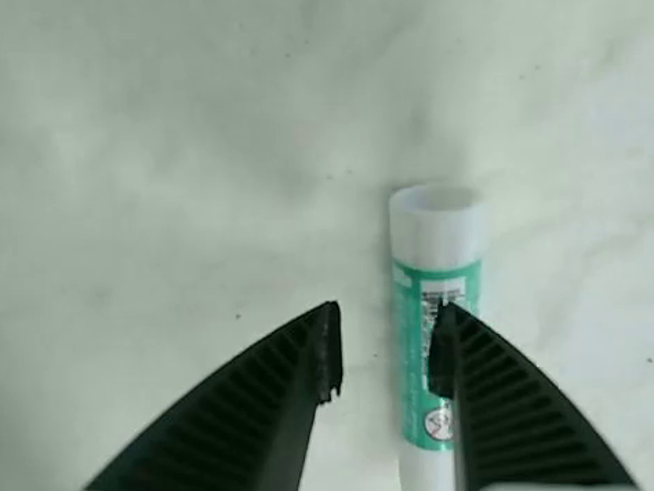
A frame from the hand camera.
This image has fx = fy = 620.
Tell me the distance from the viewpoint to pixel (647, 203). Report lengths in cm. 15.1 cm
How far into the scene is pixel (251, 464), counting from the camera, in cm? 9.3 cm
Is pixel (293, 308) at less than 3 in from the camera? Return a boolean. false
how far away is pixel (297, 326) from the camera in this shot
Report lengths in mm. 129 mm
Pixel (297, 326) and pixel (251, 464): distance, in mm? 39 mm
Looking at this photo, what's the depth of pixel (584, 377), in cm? 17.2 cm
